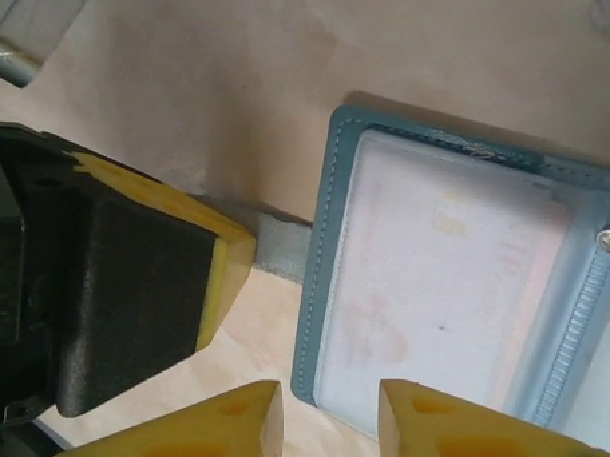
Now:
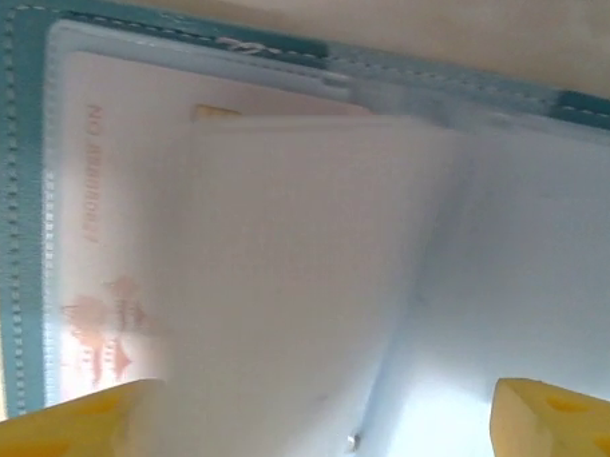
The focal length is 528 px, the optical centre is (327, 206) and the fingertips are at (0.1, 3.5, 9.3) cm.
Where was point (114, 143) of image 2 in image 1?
[386, 207]
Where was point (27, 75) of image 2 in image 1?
[344, 159]
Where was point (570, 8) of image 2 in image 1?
out of view
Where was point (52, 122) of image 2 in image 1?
[353, 188]
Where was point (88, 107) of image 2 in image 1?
[374, 183]
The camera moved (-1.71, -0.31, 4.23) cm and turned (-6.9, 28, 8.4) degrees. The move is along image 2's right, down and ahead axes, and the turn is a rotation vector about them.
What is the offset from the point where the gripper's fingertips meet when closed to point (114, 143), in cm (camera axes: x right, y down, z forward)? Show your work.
Match in image 1: (386, 207)
Lens distortion: small
Corrected for the turn = (386, 207) rotated by (6.9, -28, -8.4) degrees = (112, 151)
Disparity in y = 151 − 143 = 8 px, too small to triangulate
Estimated depth ≈ 9.4 cm
Right of the camera = (x − centre x) × depth ÷ focal length = (114 − 327) × 9.4 ÷ 528 = -3.8 cm
Down from the camera = (y − centre y) × depth ÷ focal length = (143 − 206) × 9.4 ÷ 528 = -1.1 cm
From the fingertips = (right, down, depth) − fingertips = (-3.8, -1.1, 9.4) − (0.1, 3.5, 9.3) = (-3.9, -4.6, 0.1) cm
Would closing now pinch that exact spot? no
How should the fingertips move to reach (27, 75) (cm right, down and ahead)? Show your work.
Match in image 1: (344, 159)
Lens distortion: small, but the shift is too small to rely on once the turn is undone
Estimated depth ≈ 9.2 cm
Right of the camera = (x − centre x) × depth ÷ focal length = (27 − 327) × 9.2 ÷ 528 = -5.2 cm
Down from the camera = (y − centre y) × depth ÷ focal length = (75 − 206) × 9.2 ÷ 528 = -2.3 cm
From the fingertips = (right, down, depth) − fingertips = (-5.2, -2.3, 9.2) − (0.1, 3.5, 9.3) = (-5.3, -5.8, -0.1) cm
Would closing now pinch that exact spot? no
